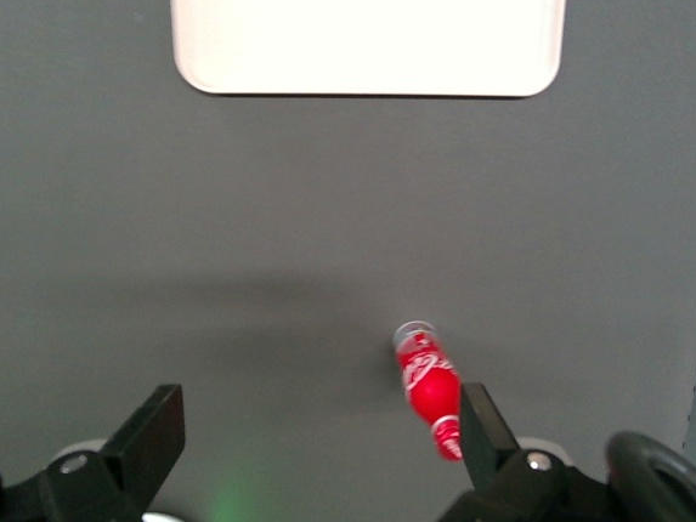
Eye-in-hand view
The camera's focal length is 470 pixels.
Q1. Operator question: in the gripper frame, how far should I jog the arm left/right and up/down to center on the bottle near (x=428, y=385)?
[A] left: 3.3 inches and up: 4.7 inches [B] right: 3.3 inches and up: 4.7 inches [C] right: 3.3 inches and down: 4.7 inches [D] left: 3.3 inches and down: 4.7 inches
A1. [C] right: 3.3 inches and down: 4.7 inches

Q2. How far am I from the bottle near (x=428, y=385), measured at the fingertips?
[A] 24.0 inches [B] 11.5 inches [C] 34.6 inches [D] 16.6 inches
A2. [B] 11.5 inches

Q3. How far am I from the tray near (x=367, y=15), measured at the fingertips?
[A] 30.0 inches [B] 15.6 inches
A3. [B] 15.6 inches

